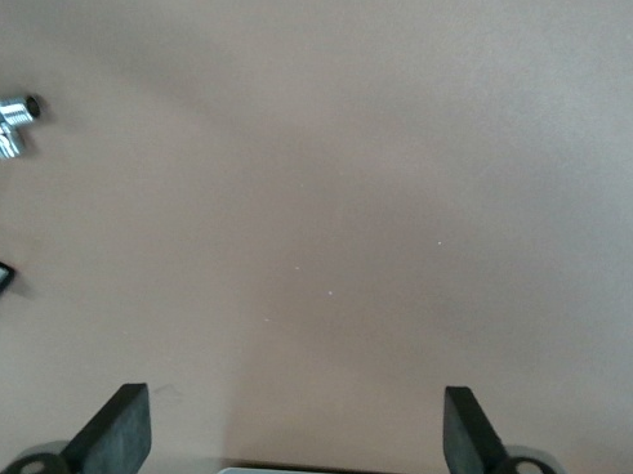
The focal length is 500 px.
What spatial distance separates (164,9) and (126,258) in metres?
0.187

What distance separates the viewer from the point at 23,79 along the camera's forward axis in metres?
0.326

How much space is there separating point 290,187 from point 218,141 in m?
0.061

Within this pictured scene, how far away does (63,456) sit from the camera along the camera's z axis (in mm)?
117

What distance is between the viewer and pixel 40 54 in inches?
12.55

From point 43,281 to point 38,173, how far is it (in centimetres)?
9.4

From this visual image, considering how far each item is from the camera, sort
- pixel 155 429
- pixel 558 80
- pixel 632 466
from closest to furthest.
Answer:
pixel 558 80 → pixel 155 429 → pixel 632 466

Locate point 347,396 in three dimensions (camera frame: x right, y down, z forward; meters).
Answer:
(0.029, 0.147, 0.466)

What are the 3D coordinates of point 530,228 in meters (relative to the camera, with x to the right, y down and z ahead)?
(0.166, -0.007, 0.383)

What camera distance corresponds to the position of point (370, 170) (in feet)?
1.178

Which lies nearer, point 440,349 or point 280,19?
point 280,19

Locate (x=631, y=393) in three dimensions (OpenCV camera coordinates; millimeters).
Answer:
(299, 149, 468)

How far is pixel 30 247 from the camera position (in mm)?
387

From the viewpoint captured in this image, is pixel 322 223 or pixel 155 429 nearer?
pixel 322 223

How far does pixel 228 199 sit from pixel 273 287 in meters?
0.084

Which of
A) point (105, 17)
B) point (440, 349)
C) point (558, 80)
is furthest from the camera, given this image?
point (440, 349)

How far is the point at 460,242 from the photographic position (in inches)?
15.29

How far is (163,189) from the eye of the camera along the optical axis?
36.5 centimetres

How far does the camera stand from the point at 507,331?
0.431m

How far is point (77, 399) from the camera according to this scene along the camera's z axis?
1.523 ft

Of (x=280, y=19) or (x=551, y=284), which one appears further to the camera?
(x=551, y=284)

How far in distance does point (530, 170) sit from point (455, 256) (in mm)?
86

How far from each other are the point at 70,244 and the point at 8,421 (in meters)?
0.216
